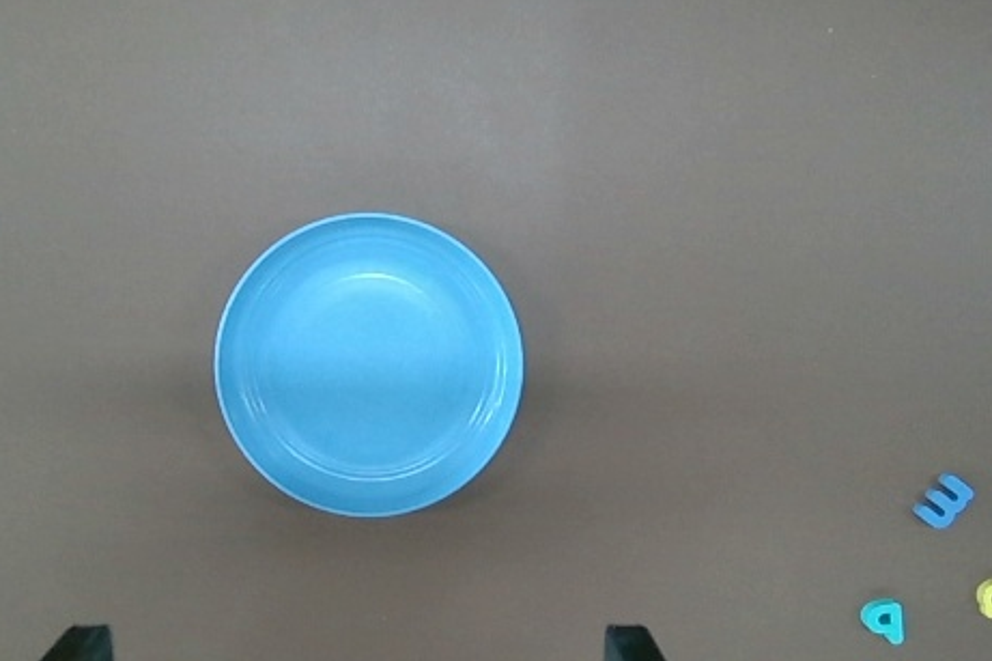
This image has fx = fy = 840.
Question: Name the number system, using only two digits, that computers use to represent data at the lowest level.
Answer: Binary

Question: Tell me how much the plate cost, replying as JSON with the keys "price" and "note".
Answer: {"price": null, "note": "The photo doesn't show what the plate cost, so I can't tell."}

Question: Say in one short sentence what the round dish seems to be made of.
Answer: The dish seems to be made of smooth, slightly glossy plastic.

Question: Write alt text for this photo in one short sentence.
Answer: An empty blue plate sits on a plain grey-brown surface, with a few small colorful letters at the lower right.

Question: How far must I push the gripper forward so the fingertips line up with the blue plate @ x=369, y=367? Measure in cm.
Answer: 38.7

